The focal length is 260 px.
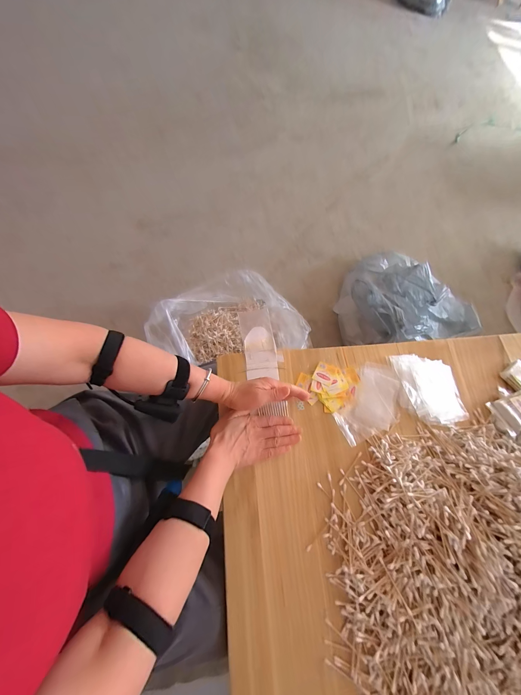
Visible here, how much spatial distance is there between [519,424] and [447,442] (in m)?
0.133

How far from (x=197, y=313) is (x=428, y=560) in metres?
0.887

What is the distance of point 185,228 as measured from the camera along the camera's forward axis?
1391 millimetres

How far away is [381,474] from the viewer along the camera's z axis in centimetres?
43.8

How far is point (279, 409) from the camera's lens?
0.481 m

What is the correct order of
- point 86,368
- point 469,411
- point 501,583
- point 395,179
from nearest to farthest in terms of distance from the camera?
point 86,368
point 501,583
point 469,411
point 395,179

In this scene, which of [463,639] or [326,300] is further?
[326,300]

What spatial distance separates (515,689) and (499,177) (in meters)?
2.098

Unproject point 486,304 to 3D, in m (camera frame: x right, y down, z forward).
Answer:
(1.121, -0.214, 1.279)

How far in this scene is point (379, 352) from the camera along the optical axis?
0.541 meters

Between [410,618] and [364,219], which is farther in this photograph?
[364,219]

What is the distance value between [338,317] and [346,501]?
755mm

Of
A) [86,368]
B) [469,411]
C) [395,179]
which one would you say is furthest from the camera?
[395,179]

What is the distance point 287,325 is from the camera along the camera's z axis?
0.919m

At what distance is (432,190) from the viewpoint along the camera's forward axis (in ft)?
4.428

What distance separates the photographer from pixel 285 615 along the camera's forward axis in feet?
1.232

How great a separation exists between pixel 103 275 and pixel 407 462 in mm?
1473

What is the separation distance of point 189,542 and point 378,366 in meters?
0.432

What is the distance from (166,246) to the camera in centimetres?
144.3

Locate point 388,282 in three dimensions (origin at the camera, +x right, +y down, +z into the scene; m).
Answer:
(0.496, -0.252, 1.004)

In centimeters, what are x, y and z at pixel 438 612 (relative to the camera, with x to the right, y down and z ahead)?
(25.0, 37.2, 36.2)

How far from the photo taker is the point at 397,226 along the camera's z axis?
51.42 inches
